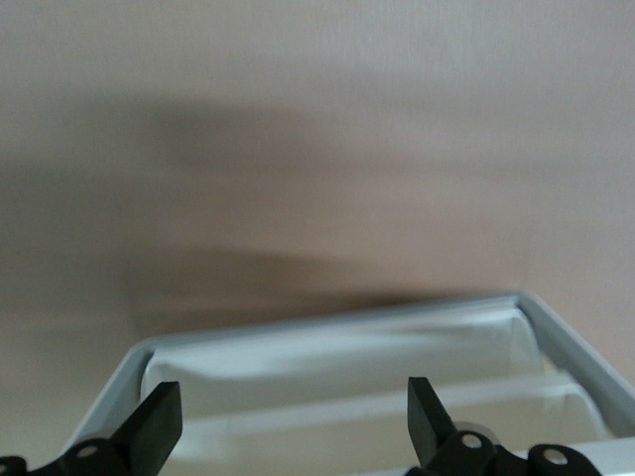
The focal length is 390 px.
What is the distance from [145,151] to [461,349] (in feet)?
0.781

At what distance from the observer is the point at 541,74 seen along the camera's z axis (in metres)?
0.211

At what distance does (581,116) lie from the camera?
0.221 metres

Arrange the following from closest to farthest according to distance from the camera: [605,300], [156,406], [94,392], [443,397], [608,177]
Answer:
1. [156,406]
2. [443,397]
3. [608,177]
4. [605,300]
5. [94,392]

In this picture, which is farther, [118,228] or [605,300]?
[605,300]

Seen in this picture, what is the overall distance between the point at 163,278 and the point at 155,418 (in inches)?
5.69

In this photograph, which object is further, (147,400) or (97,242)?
(97,242)

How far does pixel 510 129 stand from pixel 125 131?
22.2cm

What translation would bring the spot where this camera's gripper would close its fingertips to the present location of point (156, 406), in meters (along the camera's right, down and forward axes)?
(-0.046, -0.006, -0.034)

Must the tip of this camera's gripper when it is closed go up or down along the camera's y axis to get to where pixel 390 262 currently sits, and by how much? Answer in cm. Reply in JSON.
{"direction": "up", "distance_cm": 4.9}

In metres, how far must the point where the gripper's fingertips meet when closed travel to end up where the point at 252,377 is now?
0.107

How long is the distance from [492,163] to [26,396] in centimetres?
38.1

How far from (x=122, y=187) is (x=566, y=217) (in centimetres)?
28.0

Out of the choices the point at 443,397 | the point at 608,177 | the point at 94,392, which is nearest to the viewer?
the point at 443,397

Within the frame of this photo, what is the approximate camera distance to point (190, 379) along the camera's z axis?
0.260 meters

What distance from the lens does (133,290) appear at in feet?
0.858

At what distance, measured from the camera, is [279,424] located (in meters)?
0.212

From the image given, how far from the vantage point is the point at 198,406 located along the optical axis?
0.261 m

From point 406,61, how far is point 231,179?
0.119 metres

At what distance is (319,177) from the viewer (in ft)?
0.762

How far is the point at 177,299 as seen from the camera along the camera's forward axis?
26.6 centimetres

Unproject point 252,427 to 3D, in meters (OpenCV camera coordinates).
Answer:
(-0.037, 0.102, 0.210)

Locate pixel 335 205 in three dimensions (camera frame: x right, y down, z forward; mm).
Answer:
(10, -23, 240)

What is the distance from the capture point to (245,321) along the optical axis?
27.5 cm

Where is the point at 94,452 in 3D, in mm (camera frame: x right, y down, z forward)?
(-61, 57, 103)

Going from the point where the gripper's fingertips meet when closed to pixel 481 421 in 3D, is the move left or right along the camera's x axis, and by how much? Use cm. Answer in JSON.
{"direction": "right", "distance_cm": 9.8}

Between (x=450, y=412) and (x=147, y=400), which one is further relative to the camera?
(x=450, y=412)
